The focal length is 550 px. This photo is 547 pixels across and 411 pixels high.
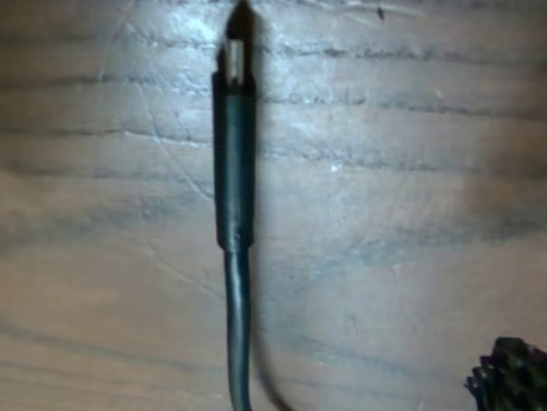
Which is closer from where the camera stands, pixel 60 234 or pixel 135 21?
pixel 135 21

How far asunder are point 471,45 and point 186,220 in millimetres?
61

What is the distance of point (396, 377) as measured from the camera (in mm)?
154

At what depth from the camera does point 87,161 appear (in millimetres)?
103

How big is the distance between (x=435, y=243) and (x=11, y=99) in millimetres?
85

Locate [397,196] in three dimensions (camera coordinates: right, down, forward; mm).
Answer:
(22, -2, 107)

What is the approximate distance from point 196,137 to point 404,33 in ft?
0.124

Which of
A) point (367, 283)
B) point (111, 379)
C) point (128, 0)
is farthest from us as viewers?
point (111, 379)

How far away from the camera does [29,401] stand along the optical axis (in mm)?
186

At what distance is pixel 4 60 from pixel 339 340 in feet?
0.330

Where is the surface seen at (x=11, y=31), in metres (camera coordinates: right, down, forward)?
(-0.042, -0.028, 0.084)

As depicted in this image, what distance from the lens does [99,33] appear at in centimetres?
8.4

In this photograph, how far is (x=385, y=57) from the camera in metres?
0.086

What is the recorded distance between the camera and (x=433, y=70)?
0.288ft

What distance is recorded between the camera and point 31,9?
3.19 inches

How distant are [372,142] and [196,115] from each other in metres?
0.030

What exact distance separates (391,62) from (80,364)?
0.128 m

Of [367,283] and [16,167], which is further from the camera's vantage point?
[367,283]

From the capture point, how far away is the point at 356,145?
9.8 cm

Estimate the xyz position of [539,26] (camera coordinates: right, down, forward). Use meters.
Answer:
(0.036, -0.025, 0.082)

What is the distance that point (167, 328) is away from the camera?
0.472 ft

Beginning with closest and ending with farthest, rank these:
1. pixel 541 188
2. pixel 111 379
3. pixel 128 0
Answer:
pixel 128 0 → pixel 541 188 → pixel 111 379
